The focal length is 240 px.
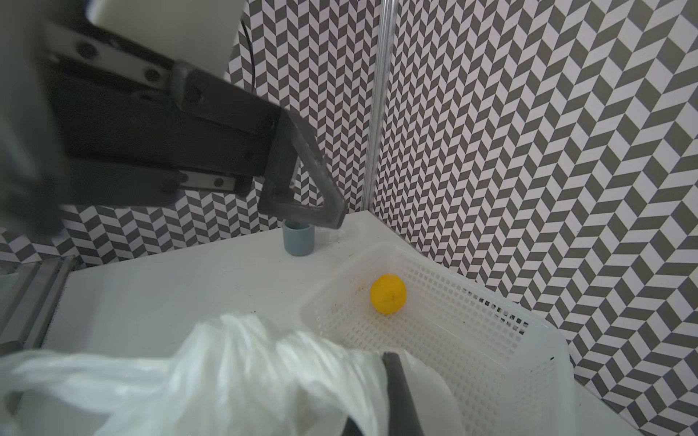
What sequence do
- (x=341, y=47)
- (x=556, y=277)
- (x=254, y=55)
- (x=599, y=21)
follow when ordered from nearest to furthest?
(x=599, y=21) → (x=556, y=277) → (x=254, y=55) → (x=341, y=47)

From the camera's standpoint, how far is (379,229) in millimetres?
791

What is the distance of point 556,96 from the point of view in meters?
0.390

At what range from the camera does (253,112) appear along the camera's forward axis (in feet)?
0.475

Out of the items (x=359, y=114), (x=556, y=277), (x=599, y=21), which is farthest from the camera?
(x=359, y=114)

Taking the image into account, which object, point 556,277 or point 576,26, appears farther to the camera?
point 556,277

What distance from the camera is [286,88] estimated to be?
0.583 meters

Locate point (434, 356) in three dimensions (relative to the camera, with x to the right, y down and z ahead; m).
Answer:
(0.129, 0.221, 0.444)

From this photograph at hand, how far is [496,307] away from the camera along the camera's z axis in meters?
0.418

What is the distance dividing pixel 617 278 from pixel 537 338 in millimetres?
145

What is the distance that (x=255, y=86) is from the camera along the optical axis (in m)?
0.547

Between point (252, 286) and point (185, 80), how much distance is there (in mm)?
458

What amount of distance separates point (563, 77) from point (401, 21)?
1.336 feet

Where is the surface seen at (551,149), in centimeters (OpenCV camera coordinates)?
(31.5, -12.0, 40.8)

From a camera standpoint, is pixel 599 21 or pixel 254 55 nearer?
pixel 599 21

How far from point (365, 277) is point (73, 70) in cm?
44.3

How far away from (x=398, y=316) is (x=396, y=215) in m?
0.326

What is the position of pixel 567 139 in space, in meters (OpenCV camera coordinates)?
(0.325, -0.130, 0.389)

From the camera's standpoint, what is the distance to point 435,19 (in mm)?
532

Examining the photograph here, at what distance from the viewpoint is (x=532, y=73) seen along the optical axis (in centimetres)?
41.0

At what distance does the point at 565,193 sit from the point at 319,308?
44.1 cm

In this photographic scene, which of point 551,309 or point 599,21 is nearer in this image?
point 599,21

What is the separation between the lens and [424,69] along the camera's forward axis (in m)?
0.582
